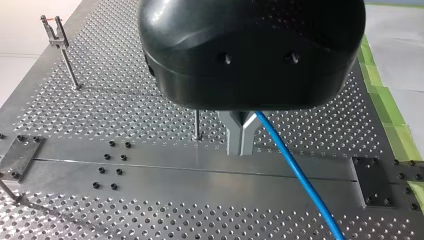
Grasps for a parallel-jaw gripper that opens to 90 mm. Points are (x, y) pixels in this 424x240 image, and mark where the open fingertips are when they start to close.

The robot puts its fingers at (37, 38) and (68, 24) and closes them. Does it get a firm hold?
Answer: Yes

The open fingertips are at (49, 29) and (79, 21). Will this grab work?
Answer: No

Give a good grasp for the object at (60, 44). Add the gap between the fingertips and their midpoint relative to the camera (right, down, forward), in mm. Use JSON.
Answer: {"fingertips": [[42, 36], [64, 25]], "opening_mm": 48, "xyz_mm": [-305, -181, 579]}

